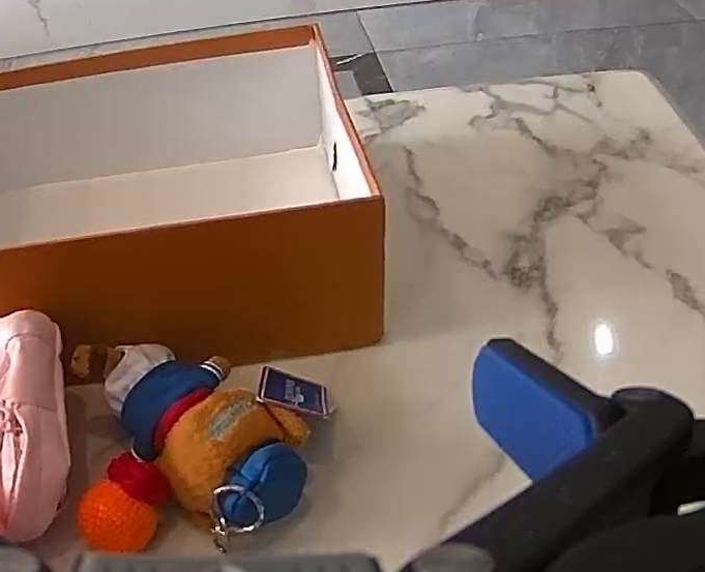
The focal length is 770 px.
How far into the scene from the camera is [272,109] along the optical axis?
591 mm

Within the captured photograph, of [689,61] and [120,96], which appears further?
[689,61]

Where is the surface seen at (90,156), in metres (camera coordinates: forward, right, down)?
(0.584, -0.207, -0.100)

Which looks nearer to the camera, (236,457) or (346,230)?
(236,457)

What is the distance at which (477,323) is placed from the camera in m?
0.499

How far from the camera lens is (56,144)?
56.8 centimetres

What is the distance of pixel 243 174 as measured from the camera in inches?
23.86

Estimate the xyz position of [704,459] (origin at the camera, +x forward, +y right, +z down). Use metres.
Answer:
(0.091, 0.046, 0.024)

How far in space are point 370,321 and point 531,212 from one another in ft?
0.573

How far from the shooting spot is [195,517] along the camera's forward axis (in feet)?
1.322

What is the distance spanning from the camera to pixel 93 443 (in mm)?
435

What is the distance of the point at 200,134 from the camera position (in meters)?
0.592

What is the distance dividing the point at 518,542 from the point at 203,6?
65.69 inches

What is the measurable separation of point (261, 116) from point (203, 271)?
0.218 m

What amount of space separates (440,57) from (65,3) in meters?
0.808

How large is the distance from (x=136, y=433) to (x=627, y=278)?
33.9cm

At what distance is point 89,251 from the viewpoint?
15.38 inches

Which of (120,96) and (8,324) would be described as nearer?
(8,324)

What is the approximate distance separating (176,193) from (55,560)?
0.308 metres

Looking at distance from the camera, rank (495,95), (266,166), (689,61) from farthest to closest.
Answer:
(689,61), (495,95), (266,166)

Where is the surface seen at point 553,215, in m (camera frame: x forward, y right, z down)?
(0.568, 0.151, -0.049)

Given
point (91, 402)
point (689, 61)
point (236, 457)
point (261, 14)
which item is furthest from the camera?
point (261, 14)

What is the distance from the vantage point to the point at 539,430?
11.7 centimetres
